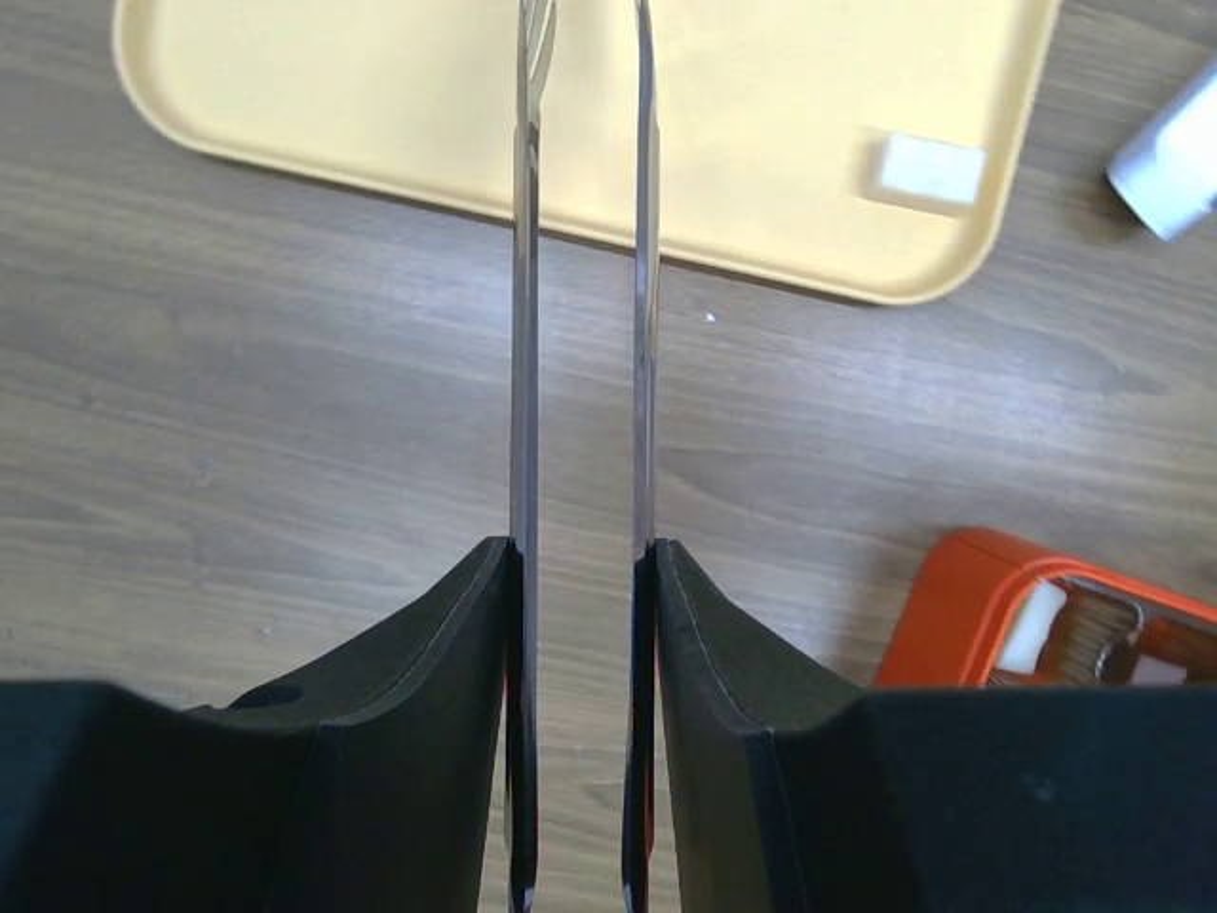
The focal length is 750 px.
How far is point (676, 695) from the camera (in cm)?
9.4
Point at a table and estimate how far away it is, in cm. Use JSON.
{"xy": [286, 419], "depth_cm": 27.6}
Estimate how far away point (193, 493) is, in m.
0.279
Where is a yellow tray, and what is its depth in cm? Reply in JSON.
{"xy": [343, 96], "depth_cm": 26.0}
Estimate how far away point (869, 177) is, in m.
0.261
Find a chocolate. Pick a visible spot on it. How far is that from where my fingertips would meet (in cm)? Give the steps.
Where the fingertips would meet: pixel (581, 559), depth: about 14.9 cm
Chocolate: pixel (928, 170), depth: about 25.0 cm
Forward = object depth - fingertip depth = 25.0 - 14.9 = 10.1 cm
Right of the fingertips: about 11.3 cm
Down from the fingertips: about -11.9 cm
Total distance = sqrt(forward^2 + right^2 + down^2) = sqrt(10.1^2 + 11.3^2 + (-11.9)^2) = 19.3 cm
